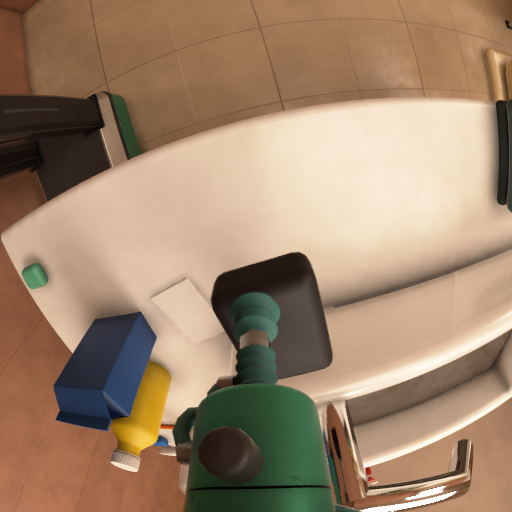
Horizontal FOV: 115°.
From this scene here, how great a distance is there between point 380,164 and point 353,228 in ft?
0.242

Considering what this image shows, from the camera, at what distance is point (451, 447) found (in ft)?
4.650

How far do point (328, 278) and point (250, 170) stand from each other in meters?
0.148

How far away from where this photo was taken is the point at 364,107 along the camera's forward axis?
7.78 inches

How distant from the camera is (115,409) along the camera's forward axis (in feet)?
0.656

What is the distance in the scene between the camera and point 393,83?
2.797 feet

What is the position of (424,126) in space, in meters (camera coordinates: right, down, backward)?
(0.177, -0.136, -0.201)

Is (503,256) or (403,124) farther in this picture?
(503,256)

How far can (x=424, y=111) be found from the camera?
0.636 feet

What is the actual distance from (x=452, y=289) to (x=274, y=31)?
1.120 metres

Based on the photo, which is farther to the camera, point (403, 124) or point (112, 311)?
point (112, 311)

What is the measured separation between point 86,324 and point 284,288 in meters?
0.349

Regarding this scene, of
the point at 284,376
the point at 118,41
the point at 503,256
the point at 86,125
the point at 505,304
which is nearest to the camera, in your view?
the point at 284,376

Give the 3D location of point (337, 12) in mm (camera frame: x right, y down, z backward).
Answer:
(357, -1066, -704)

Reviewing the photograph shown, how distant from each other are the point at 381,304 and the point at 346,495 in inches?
8.11

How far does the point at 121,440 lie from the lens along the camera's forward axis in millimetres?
234

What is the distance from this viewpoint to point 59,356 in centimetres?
84.1

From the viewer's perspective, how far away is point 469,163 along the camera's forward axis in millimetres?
215

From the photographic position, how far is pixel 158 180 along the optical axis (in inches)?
8.99

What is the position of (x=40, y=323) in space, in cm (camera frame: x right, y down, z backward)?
(-92.9, 29.1, -79.0)

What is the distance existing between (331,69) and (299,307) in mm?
1133

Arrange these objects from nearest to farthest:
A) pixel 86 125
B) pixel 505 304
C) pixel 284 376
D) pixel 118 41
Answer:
pixel 284 376
pixel 505 304
pixel 86 125
pixel 118 41

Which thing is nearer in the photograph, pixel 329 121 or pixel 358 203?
pixel 329 121
